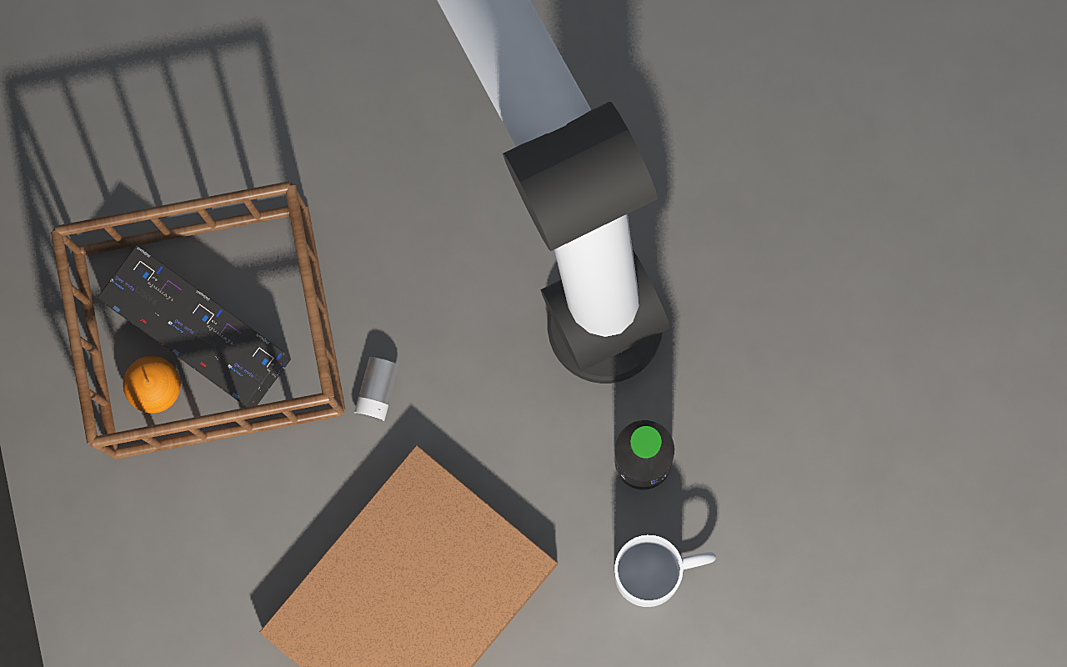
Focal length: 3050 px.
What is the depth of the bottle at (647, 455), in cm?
305.0
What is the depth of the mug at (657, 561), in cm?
314.5
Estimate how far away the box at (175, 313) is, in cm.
317.7
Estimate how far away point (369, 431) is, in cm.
321.9
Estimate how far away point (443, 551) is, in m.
3.154
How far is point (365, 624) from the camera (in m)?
3.146
